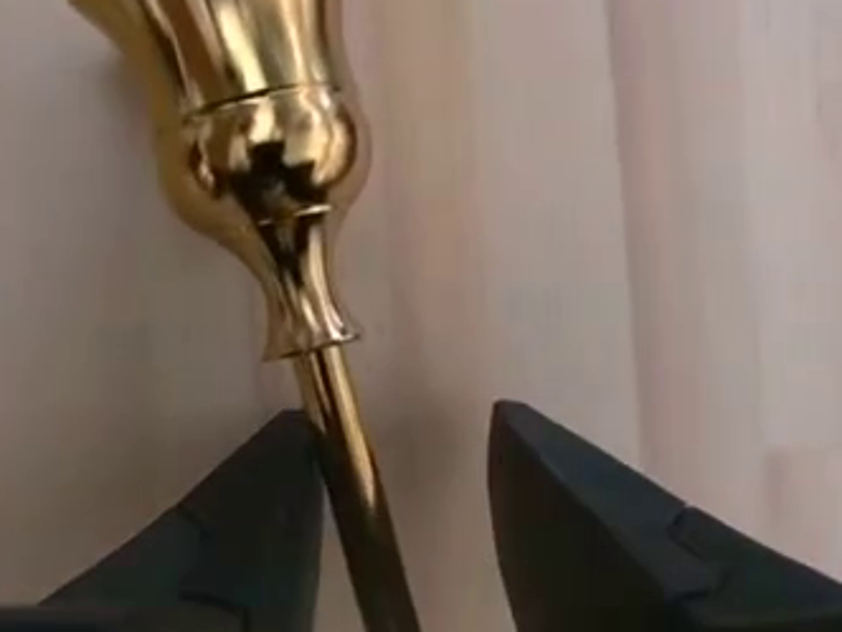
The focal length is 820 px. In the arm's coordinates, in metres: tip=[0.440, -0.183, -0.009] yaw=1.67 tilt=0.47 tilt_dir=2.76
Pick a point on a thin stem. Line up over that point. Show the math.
Thin stem: pixel (346, 458)
Where the gripper would land: (405, 435)
Error right in the picture ≈ -0.013 m
Error up in the picture ≈ 0.000 m
Picture right, in the arm's axes = (cos(yaw), sin(yaw)) = (cos(1.67), sin(1.67)) = (-0.099, 0.995)
Picture up, in the arm's axes = (-sin(yaw), cos(yaw)) = (-0.995, -0.099)
Move = error right * picture right + error up * picture up = -0.013 * (-0.099, 0.995) + 0.000 * (-0.995, -0.099) = (0.001, -0.013) m
New position = tip + move = (0.440, -0.183) + (0.001, -0.013) = (0.441, -0.196) m
Length of the move = sqrt(0.001^2 + (-0.013)^2) = 0.013 m
Already lined up (within 0.02 m)? 0.013 < 0.02, so yes
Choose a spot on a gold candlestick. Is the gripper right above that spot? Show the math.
Gold candlestick: pixel (262, 140)
Where the gripper would land: (405, 435)
Error right in the picture ≈ -0.024 m
Error up in the picture ≈ 0.032 m
Picture right, in the arm's axes = (cos(yaw), sin(yaw)) = (cos(1.67), sin(1.67)) = (-0.099, 0.995)
Picture up, in the arm's axes = (-sin(yaw), cos(yaw)) = (-0.995, -0.099)
Move = error right * picture right + error up * picture up = -0.024 * (-0.099, 0.995) + 0.032 * (-0.995, -0.099) = (-0.029, -0.027) m
New position = tip + move = (0.440, -0.183) + (-0.029, -0.027) = (0.411, -0.210) m
Length of the move = sqrt((-0.029)^2 + (-0.027)^2) = 0.040 m
Lined up (within 0.02 m)? 0.040 >= 0.02, so no
